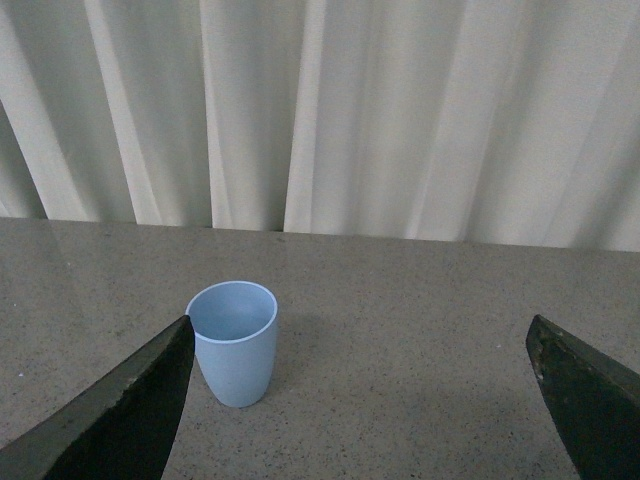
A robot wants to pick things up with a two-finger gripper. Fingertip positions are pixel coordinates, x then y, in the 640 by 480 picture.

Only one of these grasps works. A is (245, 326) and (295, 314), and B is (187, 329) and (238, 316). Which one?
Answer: A

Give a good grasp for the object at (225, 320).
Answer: [[186, 324], [284, 332]]

